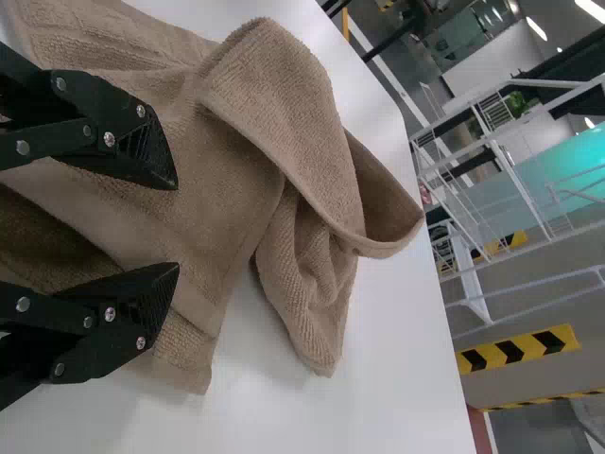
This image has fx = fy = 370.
Does the spot at pixel (312, 133) sit beyond the 0.28m mark from the camera?
no

camera to the spot at pixel (414, 183) distance pls
(Unit: m)
~0.713m

What's the depth to the spot at pixel (482, 343), in m?
~2.034m

How far does the spot at pixel (493, 69) lie from the point of view of this shot, in m?
~9.402m

Does the spot at pixel (247, 71) sit beyond the 0.32m mark from the camera?
no

I'd like the distance from the camera to the spot at pixel (456, 101). (Unit: m)
~9.642m

Using depth, how far is the spot at pixel (247, 71) from the spot at pixel (482, 343), in m?
~2.218m

Please report the distance between the lens and the spot at pixel (415, 184). (Unit: m)
~0.716m

